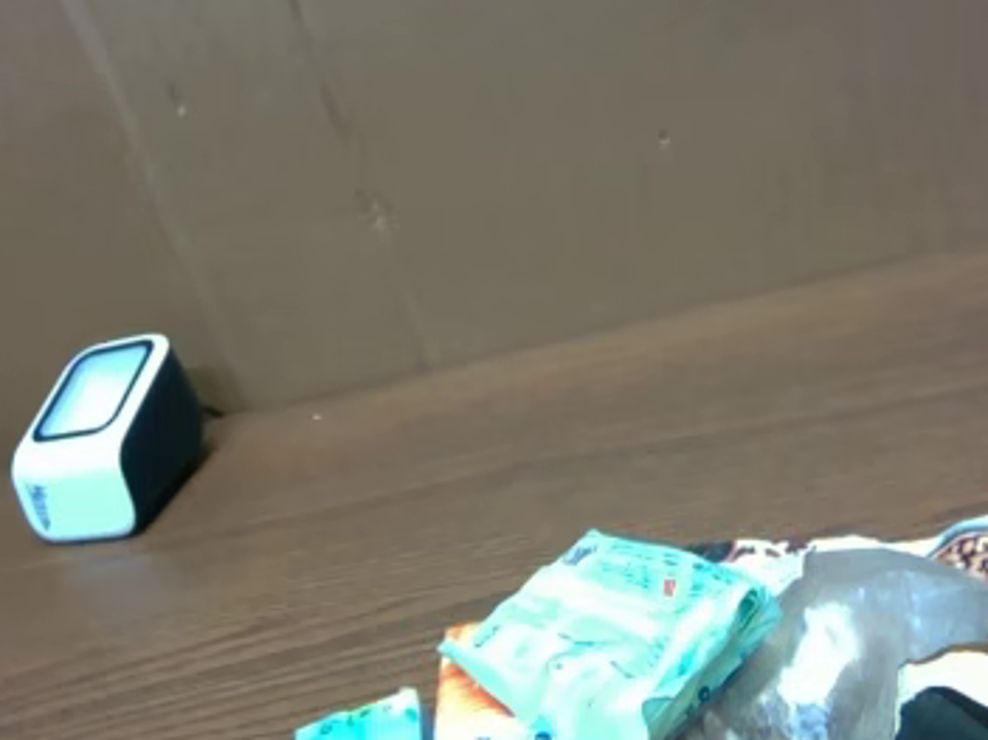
Would cropping away the right half of this picture keep the white barcode scanner in view?
A: yes B: no
A
The white barcode scanner lands on which side, right or left, if the image is flipped top-to-bottom?
A: right B: left
B
